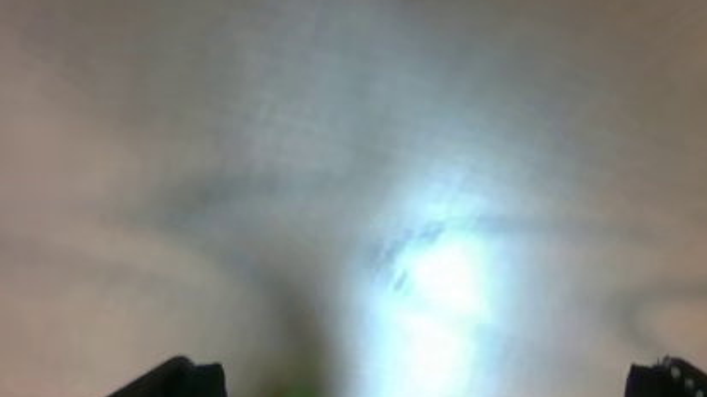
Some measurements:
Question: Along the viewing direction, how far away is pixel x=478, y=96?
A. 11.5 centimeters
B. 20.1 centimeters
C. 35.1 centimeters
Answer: B

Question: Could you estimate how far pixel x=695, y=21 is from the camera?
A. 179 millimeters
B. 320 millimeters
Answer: A

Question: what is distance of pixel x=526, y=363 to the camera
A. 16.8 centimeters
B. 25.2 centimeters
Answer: B

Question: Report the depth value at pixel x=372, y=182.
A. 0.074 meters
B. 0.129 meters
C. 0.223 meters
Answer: C

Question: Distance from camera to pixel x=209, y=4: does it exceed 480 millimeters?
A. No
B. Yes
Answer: A

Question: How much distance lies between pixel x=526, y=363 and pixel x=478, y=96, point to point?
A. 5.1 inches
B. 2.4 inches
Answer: A

